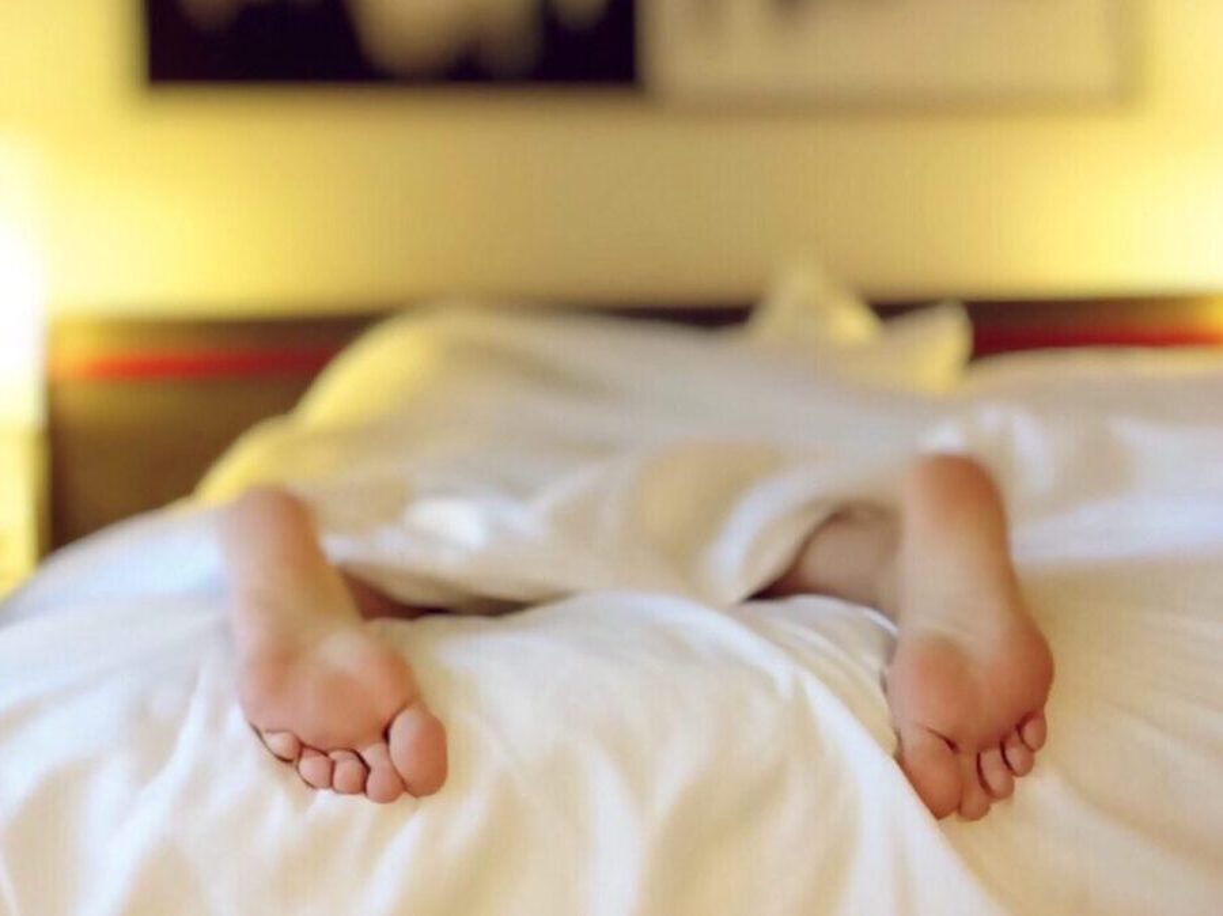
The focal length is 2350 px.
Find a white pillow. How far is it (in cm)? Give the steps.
Pixel: (864, 335)
Edges: (758, 307), (968, 362)
Span in the image = √((968 − 758)² + (362 − 307)²) = 217 px
Real span ≈ 35.0 cm
Distance = focal length × real span / span in the image = 2350 × 35.0 / 217 = 379.0 cm
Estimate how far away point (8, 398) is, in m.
3.60
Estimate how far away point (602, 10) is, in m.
4.06
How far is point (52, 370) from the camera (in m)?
3.79
